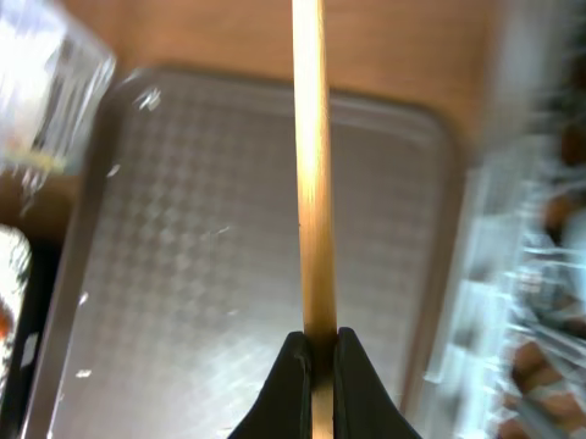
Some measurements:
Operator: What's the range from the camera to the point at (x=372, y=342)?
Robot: 0.297m
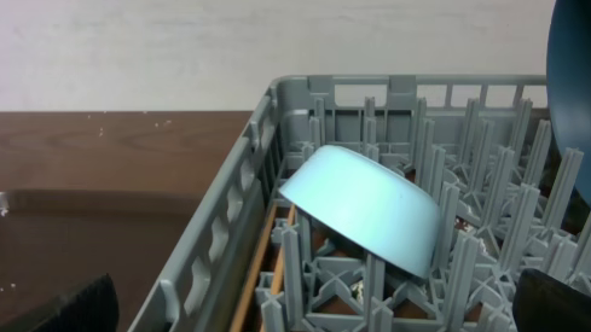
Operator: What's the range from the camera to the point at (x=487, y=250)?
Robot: 0.327m
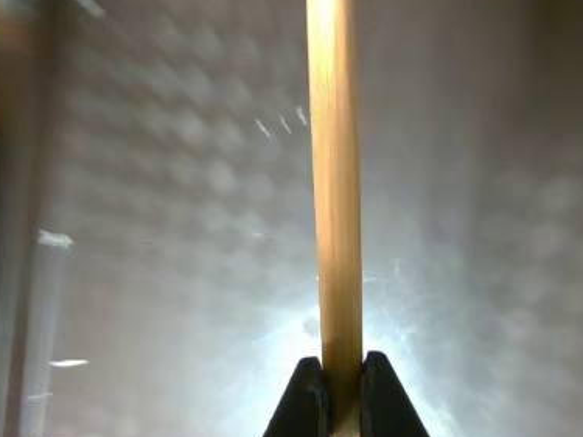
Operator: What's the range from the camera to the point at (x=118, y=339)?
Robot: 0.250m
